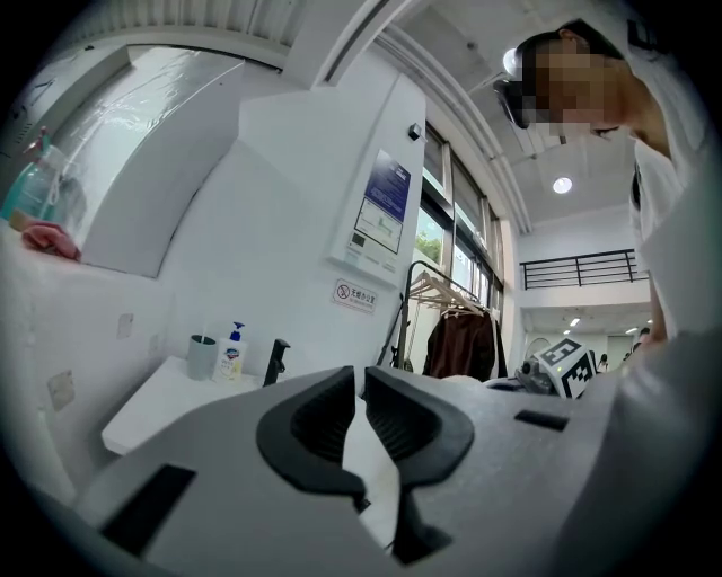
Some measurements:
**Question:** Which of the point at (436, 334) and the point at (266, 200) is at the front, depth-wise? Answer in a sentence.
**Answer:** Between the point at (436, 334) and the point at (266, 200), the one more in the foreground is the point at (266, 200).

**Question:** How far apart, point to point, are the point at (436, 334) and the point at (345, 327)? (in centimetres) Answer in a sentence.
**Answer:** The actual distance between the point at (436, 334) and the point at (345, 327) is close to 102.3 cm.

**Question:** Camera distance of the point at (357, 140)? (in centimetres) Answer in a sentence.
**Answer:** The camera sees the point at (357, 140) at a depth of 89.6 cm.

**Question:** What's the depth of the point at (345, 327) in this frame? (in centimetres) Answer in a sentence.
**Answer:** From where the picture was taken, the point at (345, 327) is about 79.5 cm away.

